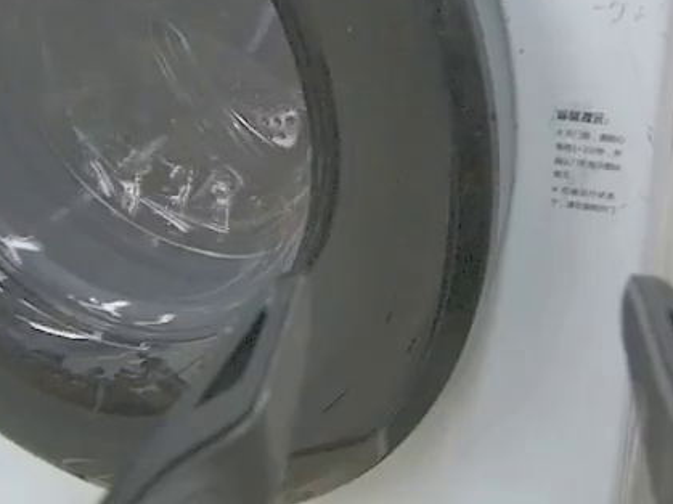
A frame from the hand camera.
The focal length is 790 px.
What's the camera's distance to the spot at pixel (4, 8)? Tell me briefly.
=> 19.1 inches, roughly.
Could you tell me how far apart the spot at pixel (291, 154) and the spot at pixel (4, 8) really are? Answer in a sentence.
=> They're about 7.8 inches apart.
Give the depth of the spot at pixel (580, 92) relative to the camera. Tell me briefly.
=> Roughly 12.5 inches from the viewpoint.
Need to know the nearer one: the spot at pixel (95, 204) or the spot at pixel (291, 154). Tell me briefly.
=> The spot at pixel (291, 154), by the look of it.
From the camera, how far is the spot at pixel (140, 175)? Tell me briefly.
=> 19.8 inches, roughly.
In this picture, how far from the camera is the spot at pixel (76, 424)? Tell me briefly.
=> Approximately 20.1 inches.
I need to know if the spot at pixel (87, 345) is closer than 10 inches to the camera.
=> no
